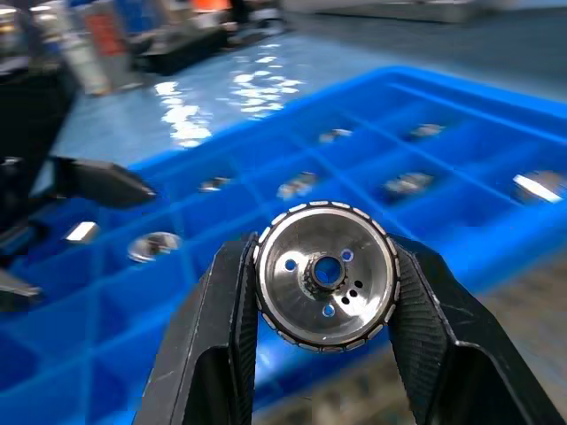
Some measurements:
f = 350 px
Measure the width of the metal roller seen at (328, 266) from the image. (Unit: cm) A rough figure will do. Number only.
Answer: 3
